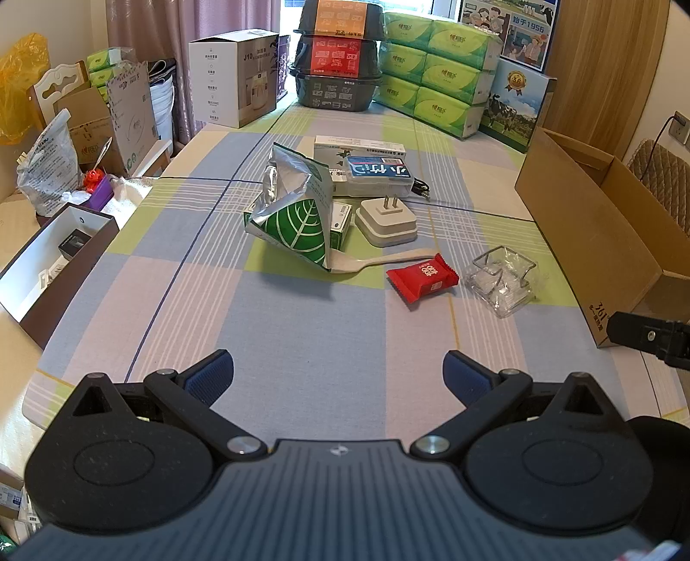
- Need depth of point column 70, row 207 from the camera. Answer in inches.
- 24.8 inches.
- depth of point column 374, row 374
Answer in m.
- 0.266 metres.
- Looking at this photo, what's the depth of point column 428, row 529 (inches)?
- 1.5 inches.
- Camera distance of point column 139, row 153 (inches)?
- 41.4 inches.
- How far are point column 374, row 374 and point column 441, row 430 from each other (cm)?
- 20.8 centimetres.
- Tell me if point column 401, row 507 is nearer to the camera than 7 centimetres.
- Yes.
